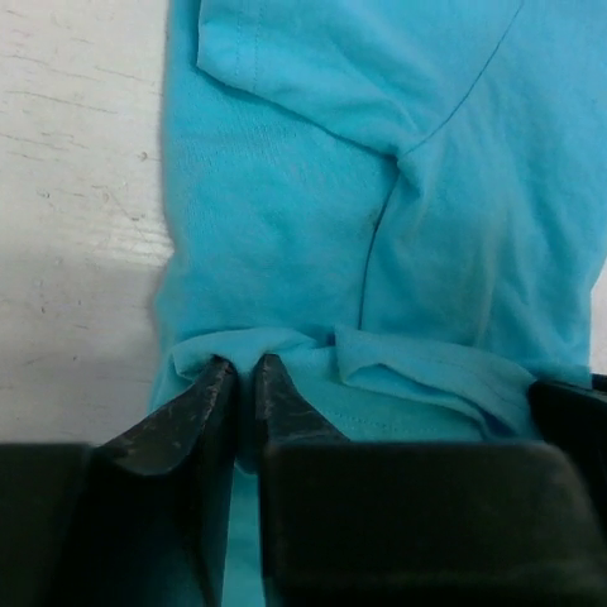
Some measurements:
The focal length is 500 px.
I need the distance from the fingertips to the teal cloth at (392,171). 89 mm
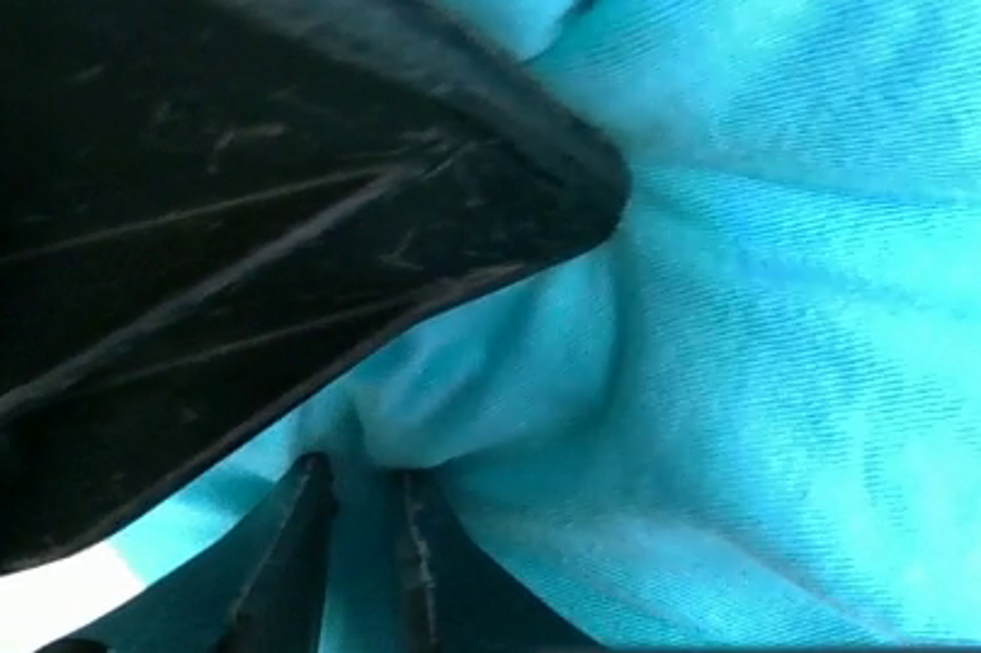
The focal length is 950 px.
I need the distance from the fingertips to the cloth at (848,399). 74 mm
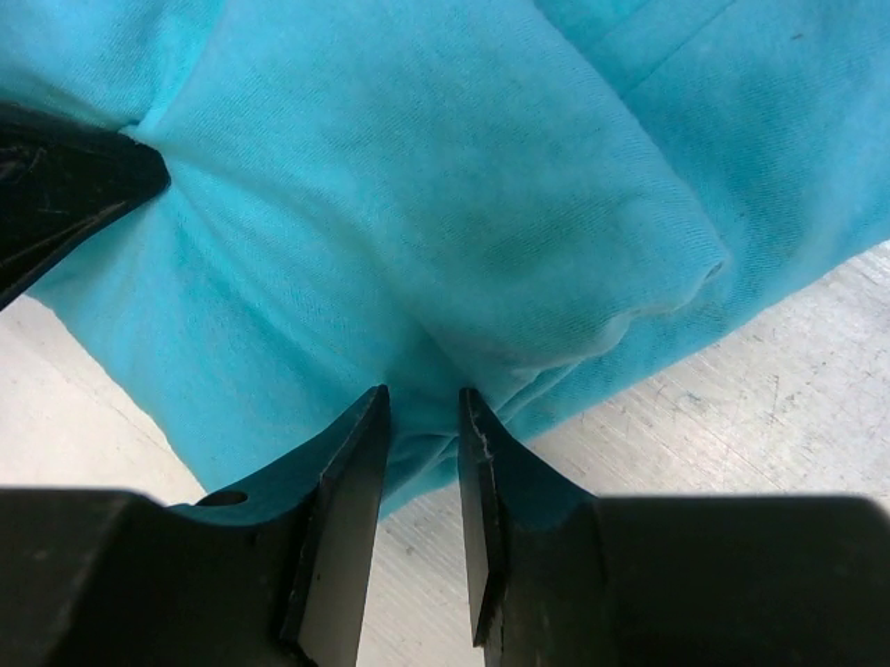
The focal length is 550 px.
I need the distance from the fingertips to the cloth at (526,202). 62 mm
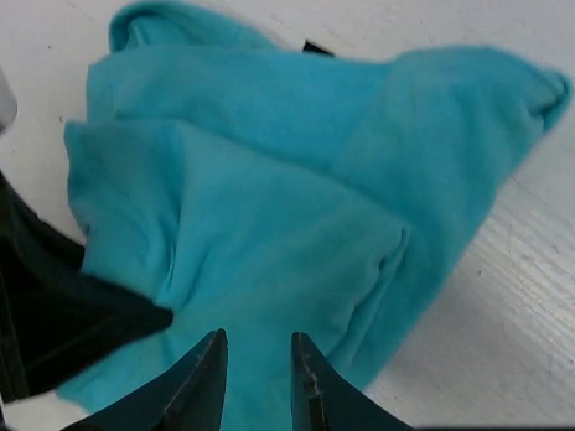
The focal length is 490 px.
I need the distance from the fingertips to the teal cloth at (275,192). 102 mm
